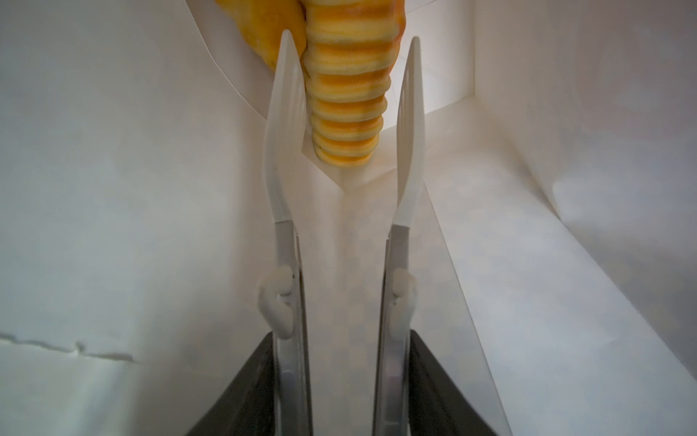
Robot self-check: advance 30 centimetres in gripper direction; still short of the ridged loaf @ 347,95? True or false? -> false
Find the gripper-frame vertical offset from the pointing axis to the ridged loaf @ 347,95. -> up 7.8 centimetres
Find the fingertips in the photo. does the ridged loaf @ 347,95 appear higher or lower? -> higher
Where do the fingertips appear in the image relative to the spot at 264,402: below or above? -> above
